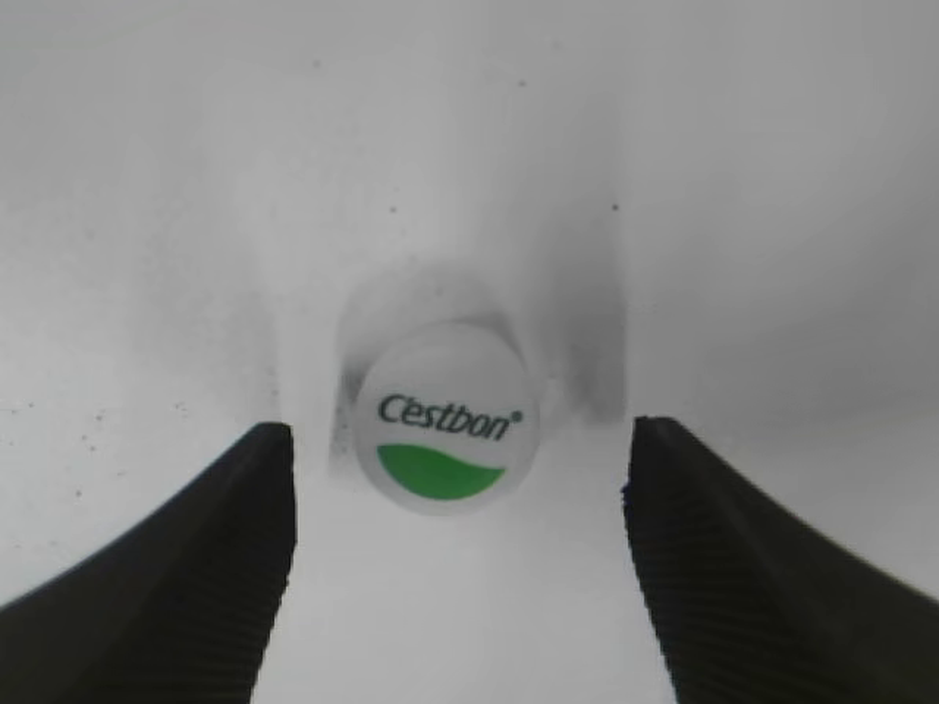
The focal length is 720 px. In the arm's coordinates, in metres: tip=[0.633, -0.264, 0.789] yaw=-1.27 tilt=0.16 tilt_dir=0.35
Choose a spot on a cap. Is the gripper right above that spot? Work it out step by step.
Cap: pixel (443, 418)
Where the gripper would land: (466, 475)
Offset right in the picture ≈ -0.004 m
Offset up in the picture ≈ 0.014 m
Picture right, in the arm's axes = (cos(yaw), sin(yaw)) = (cos(-1.27), sin(-1.27)) = (0.296, -0.955)
Picture up, in the arm's axes = (-sin(yaw), cos(yaw)) = (0.955, 0.296)
Move = offset right * picture right + offset up * picture up = -0.004 * (0.296, -0.955) + 0.014 * (0.955, 0.296) = (0.012, 0.008) m
New position = tip + move = (0.633, -0.264) + (0.012, 0.008) = (0.645, -0.256) m
Distance to move = sqrt(0.012^2 + 0.008^2) = 0.014 m
Lined up (within 0.02 m)? 0.014 < 0.02, so yes
